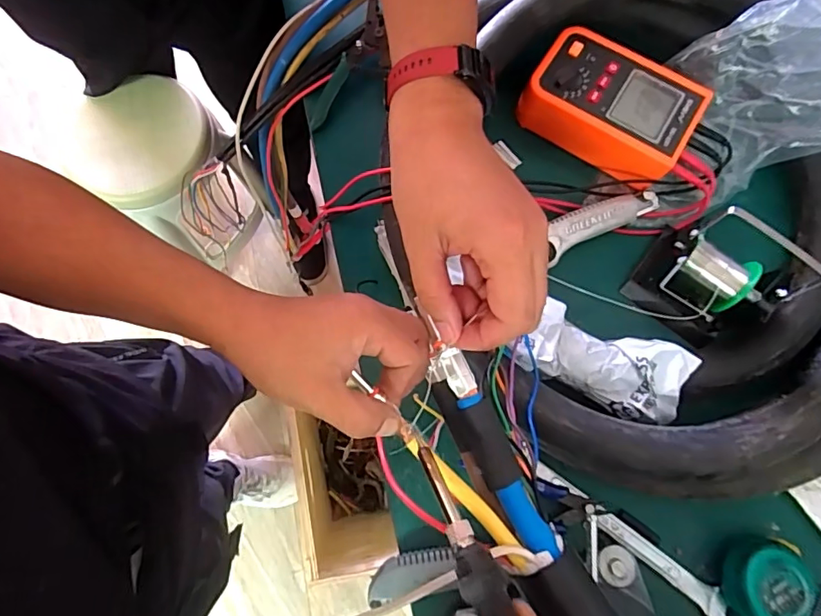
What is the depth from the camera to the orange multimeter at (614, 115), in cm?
51.1
